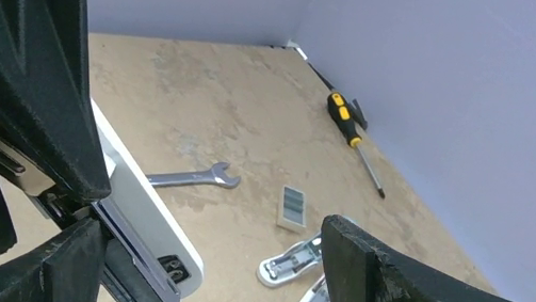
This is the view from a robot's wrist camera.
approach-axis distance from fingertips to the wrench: 10 inches
